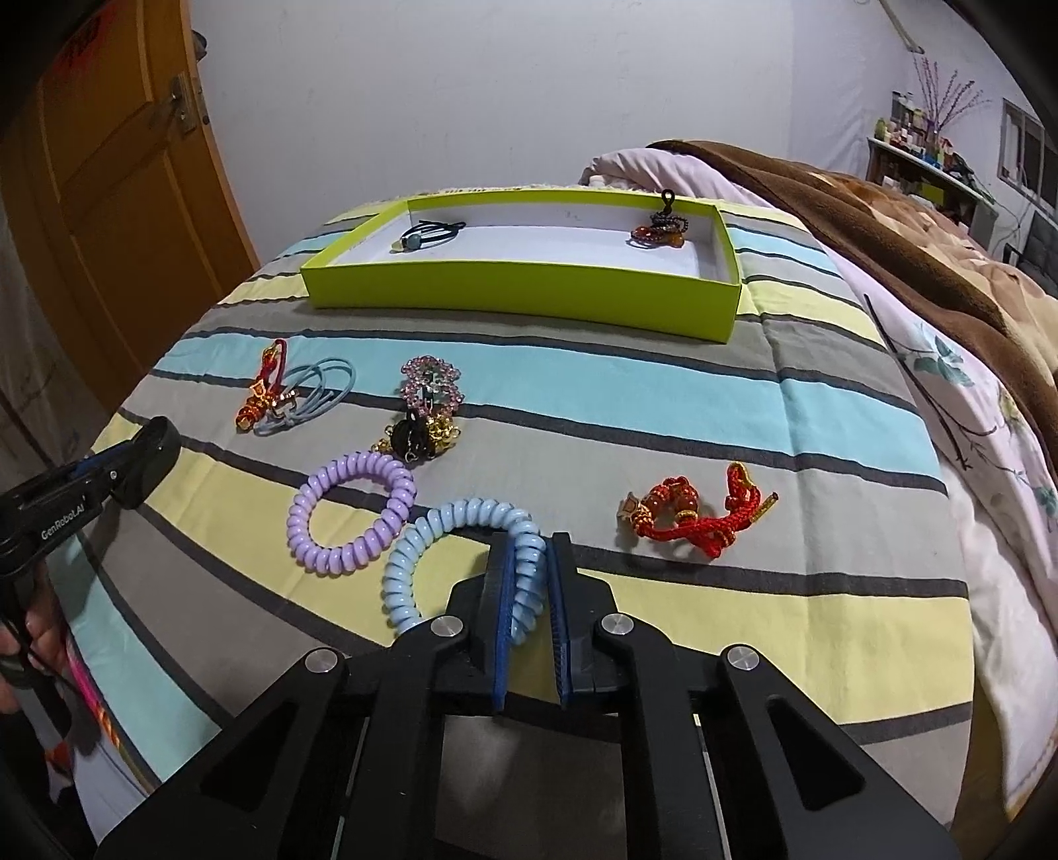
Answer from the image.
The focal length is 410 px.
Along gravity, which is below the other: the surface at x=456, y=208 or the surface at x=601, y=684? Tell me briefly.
The one that's lower is the surface at x=456, y=208.
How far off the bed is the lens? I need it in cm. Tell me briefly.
The camera is 12.0 cm above the bed.
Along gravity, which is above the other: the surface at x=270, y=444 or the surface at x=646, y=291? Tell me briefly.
Of the surface at x=270, y=444 and the surface at x=646, y=291, the surface at x=646, y=291 is higher.
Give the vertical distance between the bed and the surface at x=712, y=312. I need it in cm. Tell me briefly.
The surface at x=712, y=312 is 1.7 cm above the bed.
